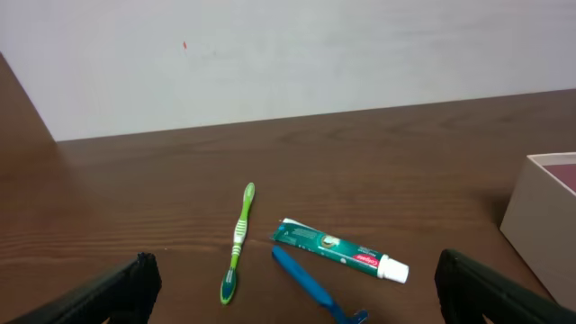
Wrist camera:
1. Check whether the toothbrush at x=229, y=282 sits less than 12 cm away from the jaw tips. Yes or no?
no
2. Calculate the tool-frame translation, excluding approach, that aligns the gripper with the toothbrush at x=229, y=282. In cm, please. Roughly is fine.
6 cm to the left and 15 cm down
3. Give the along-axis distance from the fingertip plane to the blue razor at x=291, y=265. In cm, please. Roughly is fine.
14 cm
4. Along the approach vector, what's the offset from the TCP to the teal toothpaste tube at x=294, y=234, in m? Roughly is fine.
0.18 m
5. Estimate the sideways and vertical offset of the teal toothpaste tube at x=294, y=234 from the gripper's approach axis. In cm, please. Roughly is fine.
1 cm to the right and 14 cm down
